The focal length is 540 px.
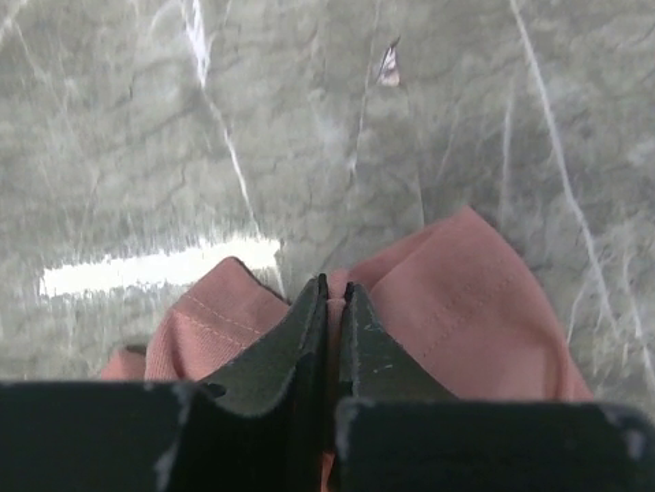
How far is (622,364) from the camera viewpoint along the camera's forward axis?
16.7cm

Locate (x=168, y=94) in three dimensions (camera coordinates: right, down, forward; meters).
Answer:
(-0.048, -0.046, 0.166)

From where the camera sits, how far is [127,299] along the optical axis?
0.168 meters

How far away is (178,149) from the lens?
0.166 metres

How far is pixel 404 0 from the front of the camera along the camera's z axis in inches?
6.49

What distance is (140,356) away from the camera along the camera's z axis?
16.8cm

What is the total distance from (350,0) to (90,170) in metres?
0.096

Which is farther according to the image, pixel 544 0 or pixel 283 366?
pixel 544 0

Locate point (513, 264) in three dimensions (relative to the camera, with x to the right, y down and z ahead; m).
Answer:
(0.058, 0.006, 0.163)

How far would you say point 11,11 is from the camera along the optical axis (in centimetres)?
16.6

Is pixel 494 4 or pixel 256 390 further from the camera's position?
pixel 494 4

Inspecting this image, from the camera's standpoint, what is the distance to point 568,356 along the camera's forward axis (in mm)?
164

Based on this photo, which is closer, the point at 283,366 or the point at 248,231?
the point at 283,366

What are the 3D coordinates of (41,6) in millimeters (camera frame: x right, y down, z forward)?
(-87, -73, 166)

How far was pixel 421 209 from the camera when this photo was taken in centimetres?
16.6

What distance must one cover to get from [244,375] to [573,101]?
139 mm

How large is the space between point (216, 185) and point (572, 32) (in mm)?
123

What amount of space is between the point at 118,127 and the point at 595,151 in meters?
0.150

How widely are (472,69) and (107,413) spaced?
0.521 feet

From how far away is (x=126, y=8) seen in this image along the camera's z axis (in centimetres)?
16.5
